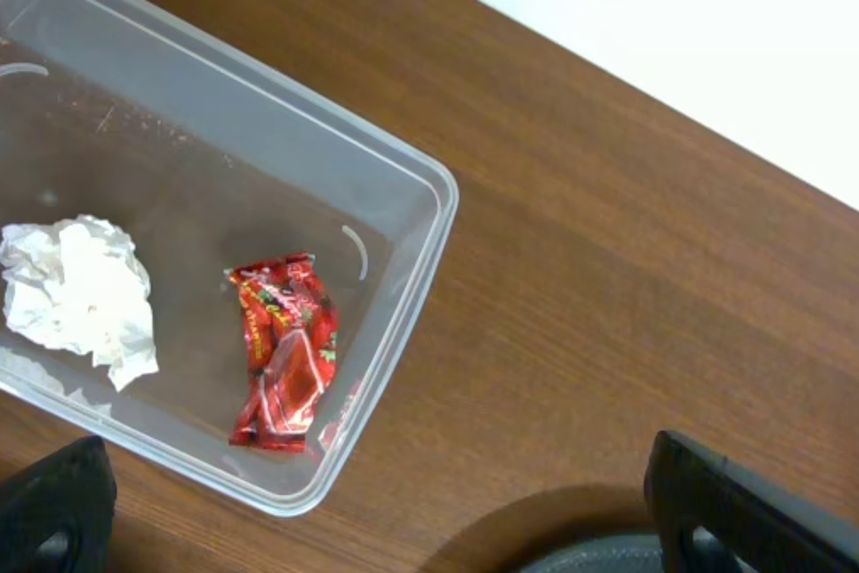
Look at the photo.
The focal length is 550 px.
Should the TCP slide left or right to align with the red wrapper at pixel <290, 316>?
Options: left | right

left

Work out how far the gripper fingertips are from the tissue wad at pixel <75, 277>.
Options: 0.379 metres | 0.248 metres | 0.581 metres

0.248 metres

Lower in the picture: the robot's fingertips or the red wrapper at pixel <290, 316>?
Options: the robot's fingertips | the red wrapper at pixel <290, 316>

the robot's fingertips

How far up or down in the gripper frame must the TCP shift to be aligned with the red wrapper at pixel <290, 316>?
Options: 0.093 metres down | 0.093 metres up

0.093 metres down

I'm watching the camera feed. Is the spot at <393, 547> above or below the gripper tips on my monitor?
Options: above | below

below

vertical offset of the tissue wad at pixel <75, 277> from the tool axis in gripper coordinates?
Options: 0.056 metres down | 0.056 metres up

0.056 metres down

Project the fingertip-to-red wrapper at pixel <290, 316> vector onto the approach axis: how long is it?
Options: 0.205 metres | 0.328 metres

0.205 metres

